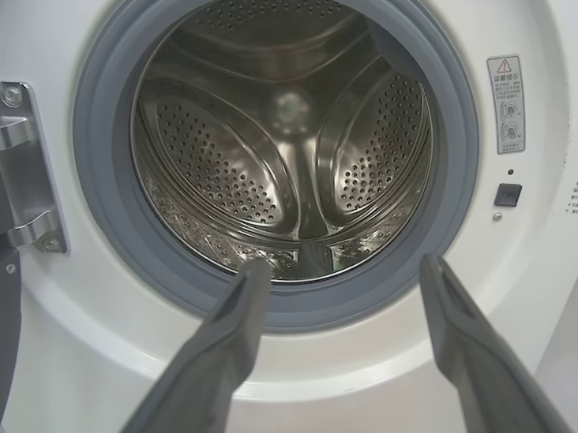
Depth-wise, which is further back, the spot at pixel [289, 428] or the spot at pixel [1, 71]?
spot at pixel [289, 428]
Answer this for the image: the spot at pixel [1, 161] closer to the camera than the spot at pixel [133, 141]?
yes
How far does the camera sit from the spot at pixel [537, 170] in meters? Number only.
0.345
distance camera the spot at pixel [516, 288]
[meters] Number only.
0.382
What's the distance between the spot at pixel [1, 161] and the spot at pixel [1, 71] in meters? Number only.
0.076
